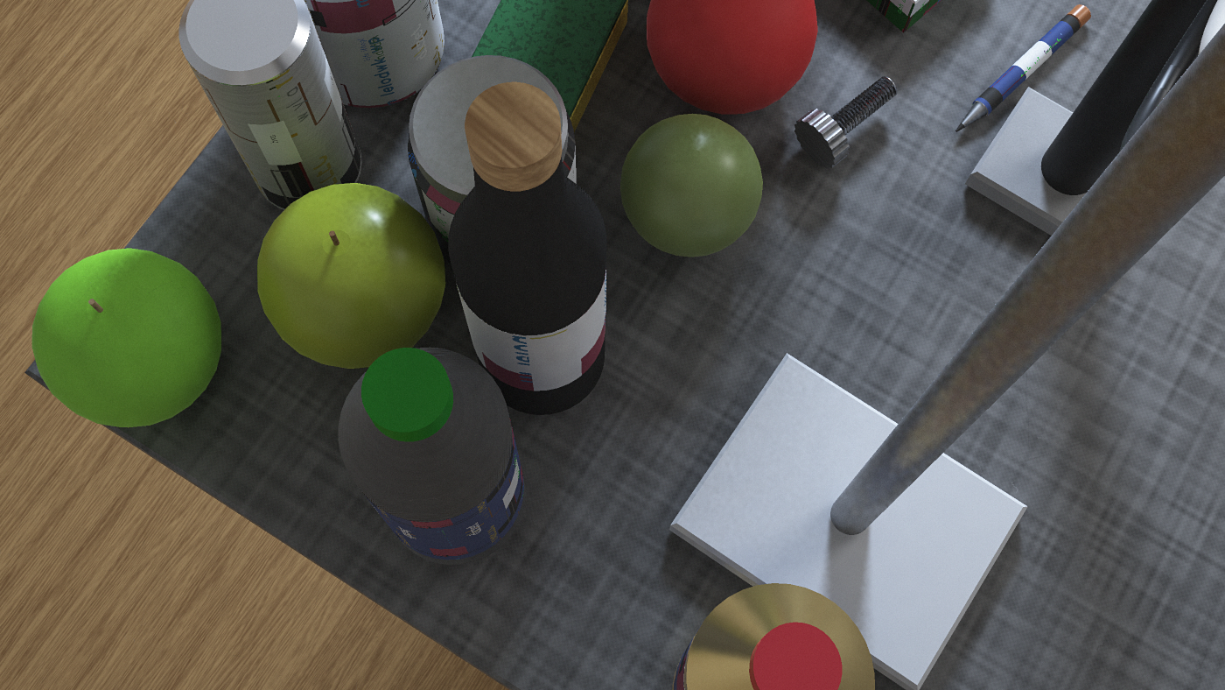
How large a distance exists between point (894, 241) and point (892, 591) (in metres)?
0.174

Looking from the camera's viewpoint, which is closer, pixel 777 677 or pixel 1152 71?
pixel 777 677

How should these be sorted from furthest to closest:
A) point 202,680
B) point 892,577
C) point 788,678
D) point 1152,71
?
point 202,680, point 892,577, point 1152,71, point 788,678

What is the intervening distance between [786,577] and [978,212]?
0.211 m

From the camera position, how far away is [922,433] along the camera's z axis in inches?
17.31

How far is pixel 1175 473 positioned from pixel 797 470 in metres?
0.179

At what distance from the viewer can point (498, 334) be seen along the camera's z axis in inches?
20.72

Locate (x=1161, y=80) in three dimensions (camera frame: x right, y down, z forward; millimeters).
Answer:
(164, -79, 401)

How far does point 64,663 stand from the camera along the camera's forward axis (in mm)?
1341

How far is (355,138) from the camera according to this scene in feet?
2.143

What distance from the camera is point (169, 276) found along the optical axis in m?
0.582

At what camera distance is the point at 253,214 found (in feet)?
2.162

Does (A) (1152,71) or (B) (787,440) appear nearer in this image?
(A) (1152,71)

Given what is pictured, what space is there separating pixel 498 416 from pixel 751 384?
173 mm

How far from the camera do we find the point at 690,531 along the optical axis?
0.596m

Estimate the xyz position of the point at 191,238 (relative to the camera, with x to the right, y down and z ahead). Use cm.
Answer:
(-20.6, -5.2, 65.5)

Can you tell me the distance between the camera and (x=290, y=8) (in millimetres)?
542

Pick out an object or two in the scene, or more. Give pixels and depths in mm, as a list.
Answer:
- bottle (435,453): 475 mm
- can (272,93): 546 mm
